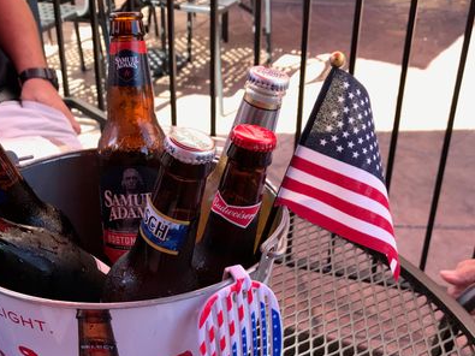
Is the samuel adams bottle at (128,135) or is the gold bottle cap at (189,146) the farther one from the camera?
samuel adams bottle
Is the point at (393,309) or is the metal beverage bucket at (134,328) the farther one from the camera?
point at (393,309)
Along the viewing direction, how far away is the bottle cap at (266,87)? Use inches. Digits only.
27.2
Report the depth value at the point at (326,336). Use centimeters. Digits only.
88.9
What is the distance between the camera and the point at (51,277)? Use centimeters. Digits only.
74.5
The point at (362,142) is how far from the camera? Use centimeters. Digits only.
73.9
